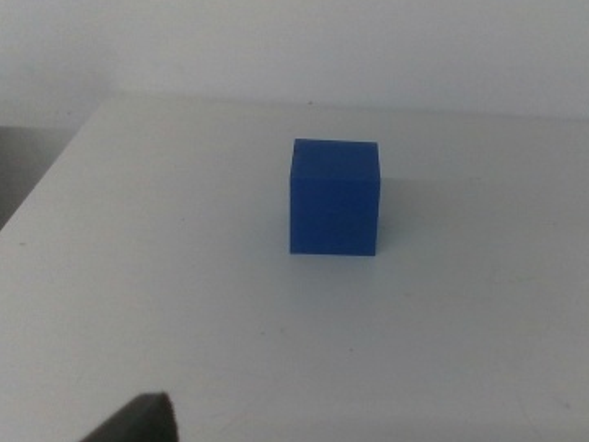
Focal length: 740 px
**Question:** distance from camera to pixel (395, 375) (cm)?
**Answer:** That's 34.8 cm.

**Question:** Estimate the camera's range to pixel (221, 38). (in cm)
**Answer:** 61.8 cm from the camera.

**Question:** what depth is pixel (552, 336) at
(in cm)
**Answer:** Somewhere near 37.1 cm.

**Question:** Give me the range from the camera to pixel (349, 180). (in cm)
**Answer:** It's roughly 40.8 cm from the lens.

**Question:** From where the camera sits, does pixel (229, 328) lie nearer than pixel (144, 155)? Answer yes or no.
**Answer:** yes

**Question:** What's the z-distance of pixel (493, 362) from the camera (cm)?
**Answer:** Somewhere near 35.4 cm.

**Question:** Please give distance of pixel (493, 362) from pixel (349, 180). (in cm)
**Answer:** It comes to 12.7 cm.

